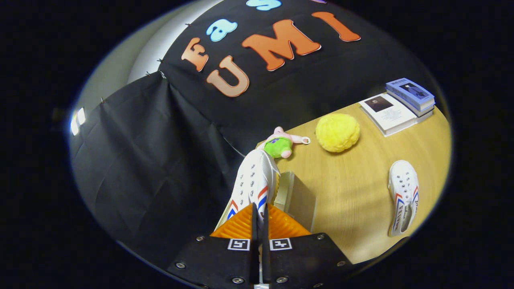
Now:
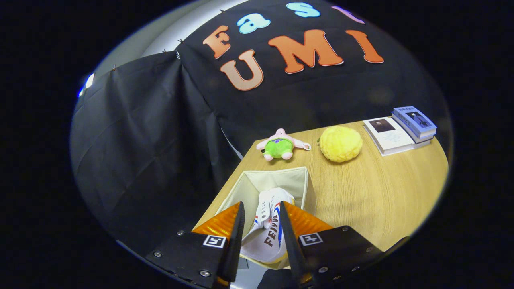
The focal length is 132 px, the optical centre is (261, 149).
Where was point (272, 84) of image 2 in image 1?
[259, 84]
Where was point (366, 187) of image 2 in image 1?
[371, 175]
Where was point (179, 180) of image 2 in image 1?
[194, 193]
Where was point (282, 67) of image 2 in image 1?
[263, 65]
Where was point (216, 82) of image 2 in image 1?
[206, 94]
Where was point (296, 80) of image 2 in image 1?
[281, 75]
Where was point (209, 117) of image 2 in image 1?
[209, 129]
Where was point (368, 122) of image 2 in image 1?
[363, 102]
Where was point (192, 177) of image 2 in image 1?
[207, 188]
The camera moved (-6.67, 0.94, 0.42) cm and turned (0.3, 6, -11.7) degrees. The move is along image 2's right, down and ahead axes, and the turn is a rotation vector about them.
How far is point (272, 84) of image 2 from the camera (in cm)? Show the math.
In image 1: (259, 84)
Lens distortion: too large to triangulate
Estimated depth ≈ 72.5 cm
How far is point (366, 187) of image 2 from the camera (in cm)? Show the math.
In image 1: (371, 175)
Lens distortion: too large to triangulate
Estimated depth ≈ 29.6 cm
